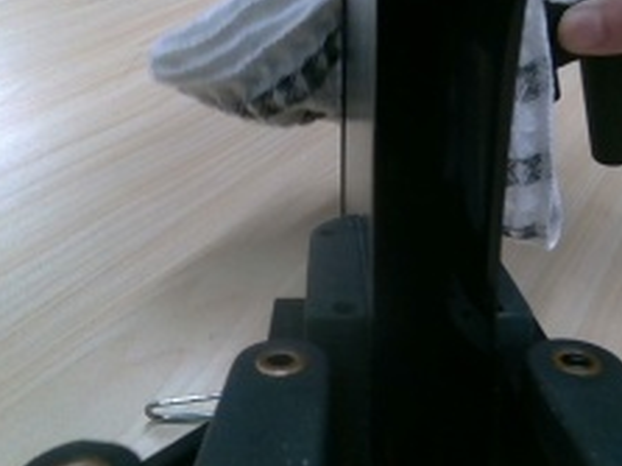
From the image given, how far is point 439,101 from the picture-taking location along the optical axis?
0.197 feet

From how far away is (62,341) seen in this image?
9.63 inches

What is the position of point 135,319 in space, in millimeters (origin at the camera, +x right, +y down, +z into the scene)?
(-74, 36, 257)

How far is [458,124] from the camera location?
0.199 feet

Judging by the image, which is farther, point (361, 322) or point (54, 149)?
point (54, 149)

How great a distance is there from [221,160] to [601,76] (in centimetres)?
19.3

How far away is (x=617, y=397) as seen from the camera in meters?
0.066

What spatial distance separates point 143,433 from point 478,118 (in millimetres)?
201

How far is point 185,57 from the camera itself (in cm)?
23.6

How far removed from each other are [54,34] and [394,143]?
0.392 meters

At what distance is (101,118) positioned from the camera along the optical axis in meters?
0.343

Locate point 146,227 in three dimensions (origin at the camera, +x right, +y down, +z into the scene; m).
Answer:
(-0.078, -0.003, 0.293)

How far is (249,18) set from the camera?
0.740 ft

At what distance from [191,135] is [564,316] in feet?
0.730

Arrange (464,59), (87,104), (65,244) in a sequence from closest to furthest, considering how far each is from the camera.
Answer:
(464,59) < (65,244) < (87,104)

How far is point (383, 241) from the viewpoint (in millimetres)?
65

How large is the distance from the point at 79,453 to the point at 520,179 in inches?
8.02

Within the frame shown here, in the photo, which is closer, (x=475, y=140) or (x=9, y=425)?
(x=475, y=140)

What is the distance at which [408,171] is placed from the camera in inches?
2.46

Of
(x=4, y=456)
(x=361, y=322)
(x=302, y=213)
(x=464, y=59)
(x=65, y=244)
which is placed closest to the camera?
(x=464, y=59)

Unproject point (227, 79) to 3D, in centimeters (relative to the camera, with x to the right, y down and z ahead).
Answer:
(-3.2, -5.9, 23.3)

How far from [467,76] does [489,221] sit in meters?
0.015

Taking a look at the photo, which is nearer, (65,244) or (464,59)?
(464,59)
